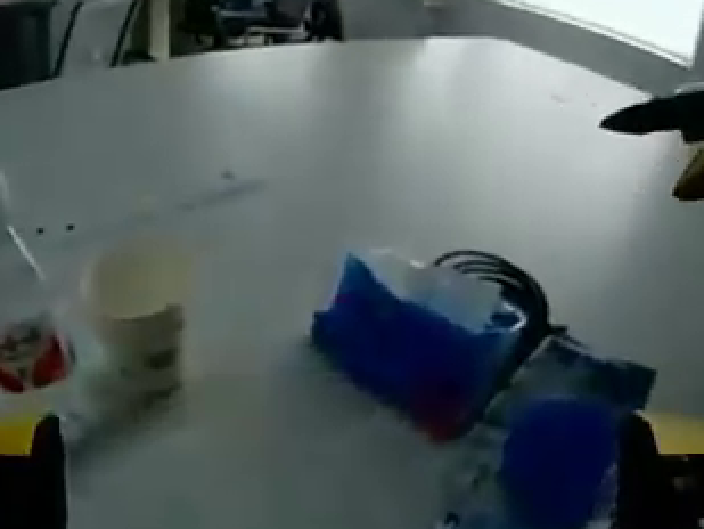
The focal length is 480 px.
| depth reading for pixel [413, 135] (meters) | 0.734 |
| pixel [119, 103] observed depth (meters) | 0.728 |
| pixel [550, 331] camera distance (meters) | 0.389 |
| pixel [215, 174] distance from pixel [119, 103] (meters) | 0.325 |
